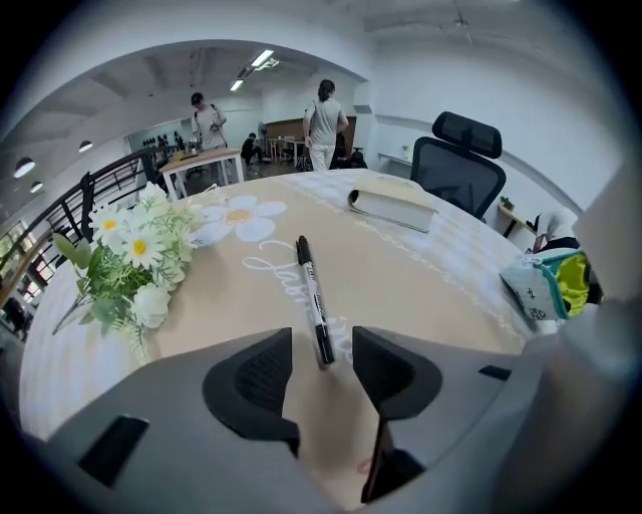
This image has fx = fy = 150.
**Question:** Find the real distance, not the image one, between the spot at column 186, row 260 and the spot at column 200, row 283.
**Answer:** Going straight from the spot at column 186, row 260 to the spot at column 200, row 283 covers 3.4cm.

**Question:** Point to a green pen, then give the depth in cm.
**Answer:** I'd need a view that shows the green pen, and this one doesn't.

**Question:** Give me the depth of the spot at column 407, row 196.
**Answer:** The depth at the spot at column 407, row 196 is 25.2cm.

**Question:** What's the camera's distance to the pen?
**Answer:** The pen has a depth from the camera of 13.9cm.

